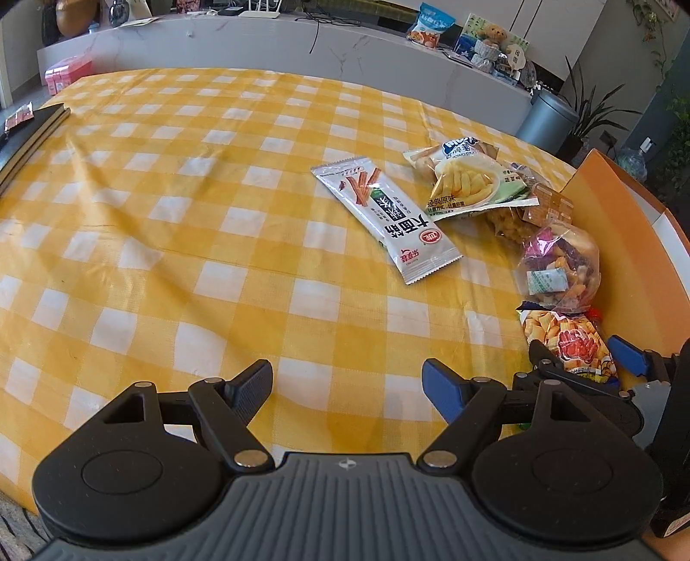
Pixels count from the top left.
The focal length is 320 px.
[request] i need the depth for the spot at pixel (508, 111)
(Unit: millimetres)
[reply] 1349 millimetres
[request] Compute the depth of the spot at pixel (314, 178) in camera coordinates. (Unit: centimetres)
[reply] 26.6 centimetres
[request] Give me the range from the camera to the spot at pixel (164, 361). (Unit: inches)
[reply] 6.1 inches
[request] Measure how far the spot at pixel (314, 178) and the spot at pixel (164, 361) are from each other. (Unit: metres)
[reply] 0.189 metres
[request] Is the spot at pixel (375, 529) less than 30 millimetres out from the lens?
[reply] no
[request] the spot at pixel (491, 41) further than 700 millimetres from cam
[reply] yes
